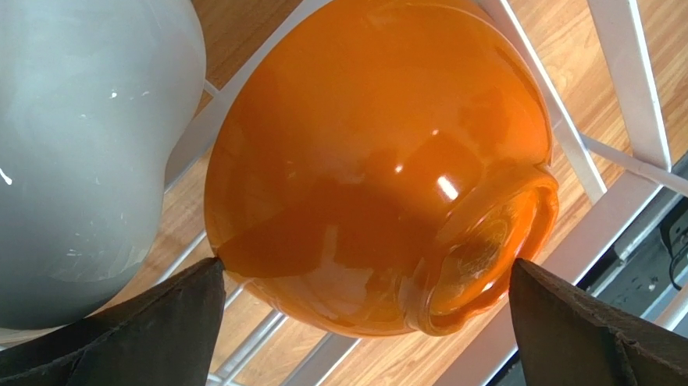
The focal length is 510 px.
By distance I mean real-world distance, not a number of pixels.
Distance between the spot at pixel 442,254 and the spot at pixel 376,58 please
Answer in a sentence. The distance of the spot at pixel 442,254 from the spot at pixel 376,58 is about 50 mm.
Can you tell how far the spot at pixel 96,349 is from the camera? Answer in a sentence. Measured from the camera, the spot at pixel 96,349 is 81 mm away.
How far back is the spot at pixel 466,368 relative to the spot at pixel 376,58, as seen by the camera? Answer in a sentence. In this image, the spot at pixel 466,368 is behind the spot at pixel 376,58 by roughly 53 mm.
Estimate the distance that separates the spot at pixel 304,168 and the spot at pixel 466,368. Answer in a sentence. The vector from the spot at pixel 304,168 to the spot at pixel 466,368 has a length of 100 mm.
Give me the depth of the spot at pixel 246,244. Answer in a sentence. The spot at pixel 246,244 has a depth from the camera of 134 mm.
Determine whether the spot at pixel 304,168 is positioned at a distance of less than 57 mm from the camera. No.
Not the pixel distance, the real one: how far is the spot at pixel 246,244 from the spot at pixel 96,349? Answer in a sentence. The direct distance between the spot at pixel 246,244 and the spot at pixel 96,349 works out to 56 mm.
